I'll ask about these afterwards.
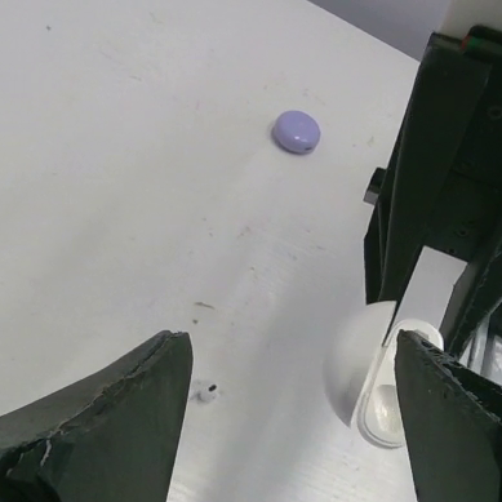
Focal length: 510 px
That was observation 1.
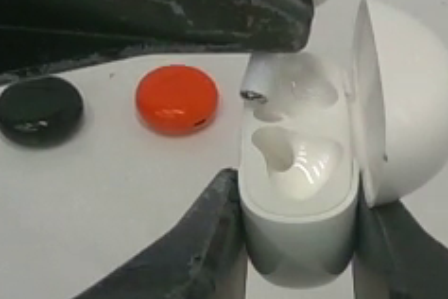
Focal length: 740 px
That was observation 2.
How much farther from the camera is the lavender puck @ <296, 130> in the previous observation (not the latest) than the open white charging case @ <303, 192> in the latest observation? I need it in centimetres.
40.1 centimetres
